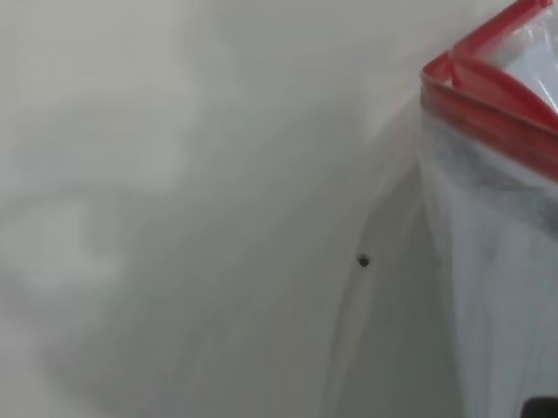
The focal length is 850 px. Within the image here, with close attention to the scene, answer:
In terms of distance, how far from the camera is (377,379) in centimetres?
28.6

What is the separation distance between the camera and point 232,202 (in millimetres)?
313

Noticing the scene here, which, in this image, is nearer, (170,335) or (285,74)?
(170,335)

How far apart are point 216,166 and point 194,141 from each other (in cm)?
1.4

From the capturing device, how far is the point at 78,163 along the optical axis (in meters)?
0.310

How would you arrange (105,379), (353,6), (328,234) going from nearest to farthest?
(105,379), (328,234), (353,6)

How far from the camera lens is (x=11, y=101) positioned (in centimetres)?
31.9

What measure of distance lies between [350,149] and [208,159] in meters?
0.057

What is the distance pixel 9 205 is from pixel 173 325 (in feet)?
0.236

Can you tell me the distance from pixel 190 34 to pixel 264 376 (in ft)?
0.490

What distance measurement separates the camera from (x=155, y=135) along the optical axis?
32.2 cm

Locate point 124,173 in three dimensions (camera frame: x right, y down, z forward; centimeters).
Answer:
(-5.6, -1.3, 31.1)

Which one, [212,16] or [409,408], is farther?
[212,16]

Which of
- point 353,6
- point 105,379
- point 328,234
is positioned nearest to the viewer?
point 105,379

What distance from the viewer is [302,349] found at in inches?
11.28

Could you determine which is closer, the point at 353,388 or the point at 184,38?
the point at 353,388

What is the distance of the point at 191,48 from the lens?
34.8 cm

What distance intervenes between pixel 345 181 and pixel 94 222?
0.314 ft

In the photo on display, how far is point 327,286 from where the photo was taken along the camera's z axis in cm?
30.1

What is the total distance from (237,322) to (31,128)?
105mm

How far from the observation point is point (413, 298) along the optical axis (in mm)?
305

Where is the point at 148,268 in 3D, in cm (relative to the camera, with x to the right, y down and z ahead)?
(-4.5, 2.0, 29.3)

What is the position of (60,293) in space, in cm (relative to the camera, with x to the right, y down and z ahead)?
(-7.2, 2.8, 28.2)
